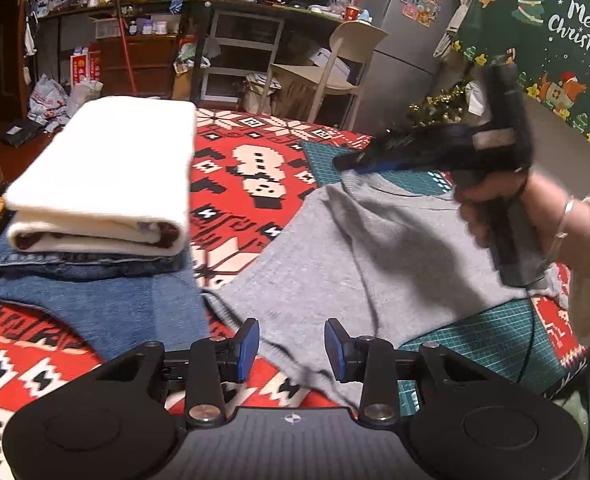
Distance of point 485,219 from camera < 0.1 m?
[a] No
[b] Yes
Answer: a
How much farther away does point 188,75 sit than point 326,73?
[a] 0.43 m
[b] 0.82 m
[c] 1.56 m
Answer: a
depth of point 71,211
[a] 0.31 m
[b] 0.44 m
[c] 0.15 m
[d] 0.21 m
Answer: c
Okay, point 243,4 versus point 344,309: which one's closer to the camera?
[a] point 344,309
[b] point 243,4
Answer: a
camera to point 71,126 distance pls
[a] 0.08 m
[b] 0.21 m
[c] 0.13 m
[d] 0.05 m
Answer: b
